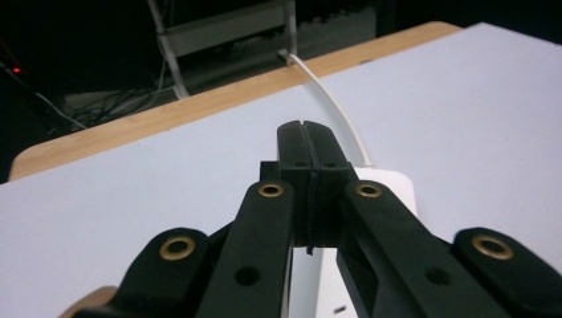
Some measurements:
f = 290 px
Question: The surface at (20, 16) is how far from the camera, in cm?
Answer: Its depth is about 147.0 cm.

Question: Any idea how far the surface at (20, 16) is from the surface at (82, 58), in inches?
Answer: That's roughly 11.9 in.

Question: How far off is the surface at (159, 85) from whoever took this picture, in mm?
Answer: Depth: 1824 mm.

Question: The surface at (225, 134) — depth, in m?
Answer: Estimated at 0.365 m.

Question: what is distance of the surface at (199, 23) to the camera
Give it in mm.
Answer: Close to 1642 mm.

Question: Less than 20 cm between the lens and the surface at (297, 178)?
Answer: Yep

